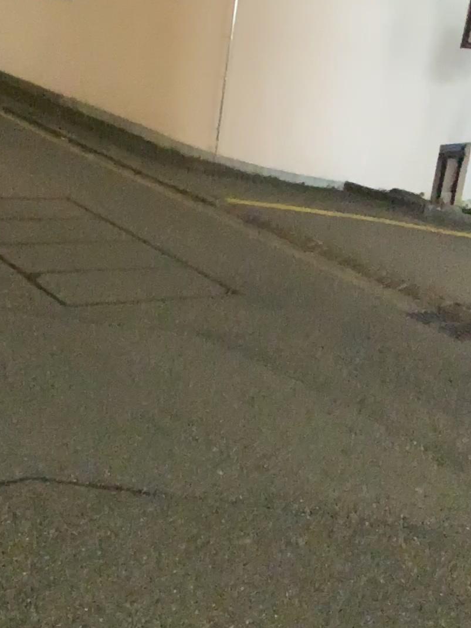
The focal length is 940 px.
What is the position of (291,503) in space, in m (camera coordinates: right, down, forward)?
(0.19, 0.66, 3.34)

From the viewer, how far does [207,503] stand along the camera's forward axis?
323cm

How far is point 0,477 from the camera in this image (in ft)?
10.3

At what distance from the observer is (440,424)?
427 cm

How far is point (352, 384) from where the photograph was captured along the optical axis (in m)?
4.54

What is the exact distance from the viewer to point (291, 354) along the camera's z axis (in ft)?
15.6

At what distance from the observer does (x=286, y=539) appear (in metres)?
3.11

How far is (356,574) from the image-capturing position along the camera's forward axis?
2997mm

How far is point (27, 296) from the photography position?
189 inches

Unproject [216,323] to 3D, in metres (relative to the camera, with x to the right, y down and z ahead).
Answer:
(-0.10, 0.05, 4.98)

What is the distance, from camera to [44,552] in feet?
9.19
